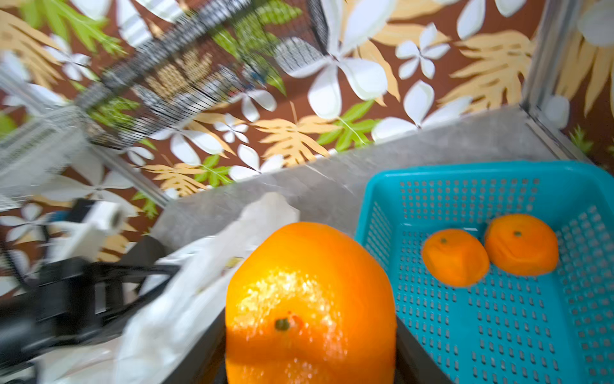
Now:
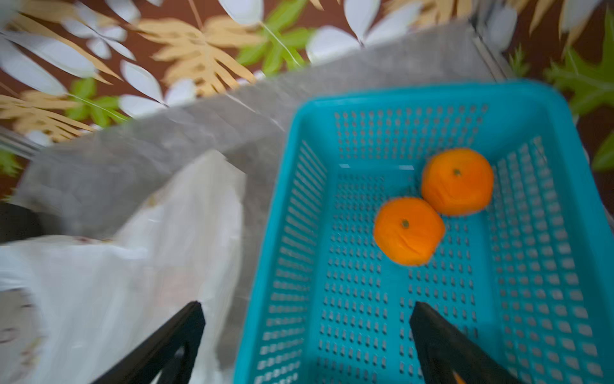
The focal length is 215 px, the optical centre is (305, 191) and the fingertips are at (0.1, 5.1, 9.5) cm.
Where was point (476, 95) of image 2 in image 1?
[527, 171]
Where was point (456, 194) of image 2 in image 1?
[519, 253]
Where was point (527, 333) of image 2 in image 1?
out of view
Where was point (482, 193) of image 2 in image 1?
[546, 254]
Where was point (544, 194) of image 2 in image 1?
[608, 256]
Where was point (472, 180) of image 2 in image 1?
[534, 241]
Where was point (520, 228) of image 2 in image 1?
[593, 290]
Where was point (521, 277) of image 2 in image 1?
[603, 339]
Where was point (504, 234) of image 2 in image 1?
[579, 296]
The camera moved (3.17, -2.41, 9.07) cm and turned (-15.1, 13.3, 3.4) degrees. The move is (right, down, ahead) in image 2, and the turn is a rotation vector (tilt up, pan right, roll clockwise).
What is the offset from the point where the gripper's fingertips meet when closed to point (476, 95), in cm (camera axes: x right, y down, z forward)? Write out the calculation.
Match in image 1: (527, 171)
Lens distortion: small
With the camera's turn undone = (527, 171) rotated by (15.1, -13.3, -3.4) degrees = (449, 110)
Shift in x = 449 - 476 = -27 px
Pixels from centre = 449 - 305 = 144 px
Depth = (focal length * move right - pixels from centre * move ahead) / shift = (215 * 3.17 - 144 * 9.07) / (-27) = (681.55 - 1306.08) / (-27) = -624.53 / (-27) = 23.1 cm
Right of the camera ~ 18.3 cm
Down from the camera ~ -9.6 cm
Offset = (right, down, depth) - fingertips = (18.3, -9.6, 23.1) - (0.1, 5.1, 9.5) = (18.2, -14.7, 13.6) cm
Between the fingers? no
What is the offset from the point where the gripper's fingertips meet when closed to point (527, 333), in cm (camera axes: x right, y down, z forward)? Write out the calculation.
Match in image 1: out of view, so can't triangulate
Depth by eye ~ 19.1 cm
Right of the camera ~ 19.7 cm
Down from the camera ~ 11.8 cm
Offset = (right, down, depth) - fingertips = (19.7, 11.8, 19.1) - (0.1, 5.1, 9.5) = (19.6, 6.7, 9.6) cm
Between the fingers? no
